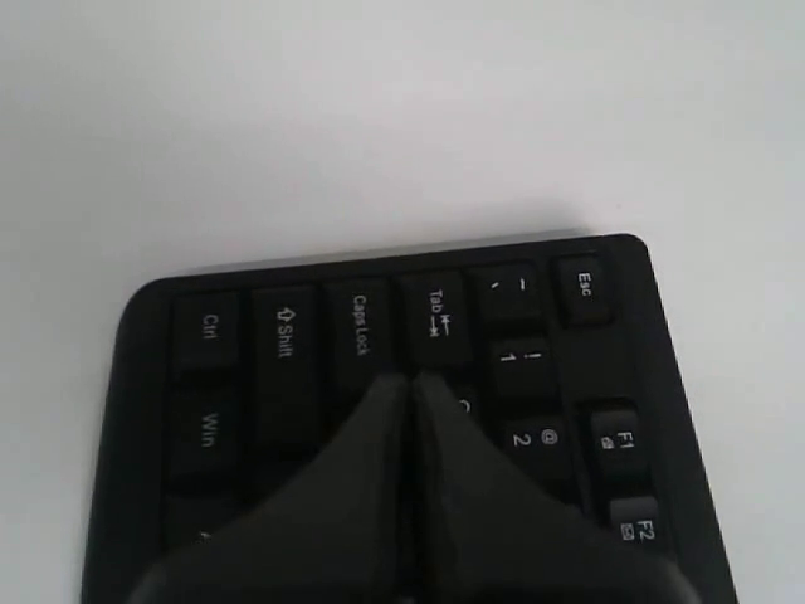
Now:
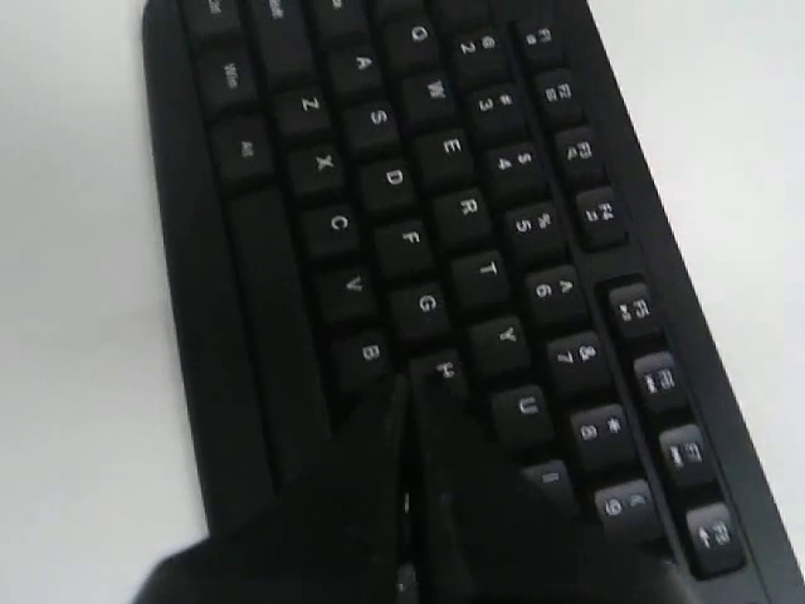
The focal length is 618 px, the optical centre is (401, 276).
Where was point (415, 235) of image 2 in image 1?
out of view
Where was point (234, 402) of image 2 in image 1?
out of view
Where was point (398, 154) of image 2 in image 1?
[406, 577]
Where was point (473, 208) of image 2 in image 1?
out of view
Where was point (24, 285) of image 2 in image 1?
out of view
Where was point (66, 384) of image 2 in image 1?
out of view
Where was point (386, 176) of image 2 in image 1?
out of view
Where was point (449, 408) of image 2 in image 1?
on the gripper
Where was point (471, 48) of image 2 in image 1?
[523, 433]
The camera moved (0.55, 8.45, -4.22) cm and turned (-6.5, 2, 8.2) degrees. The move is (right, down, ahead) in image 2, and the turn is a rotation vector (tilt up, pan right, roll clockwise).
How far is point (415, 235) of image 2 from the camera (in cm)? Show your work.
In image 1: out of view, so can't triangulate
Depth by eye: about 17.5 cm
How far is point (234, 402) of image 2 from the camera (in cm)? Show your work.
In image 1: out of view, so can't triangulate
Depth by eye: about 16.9 cm
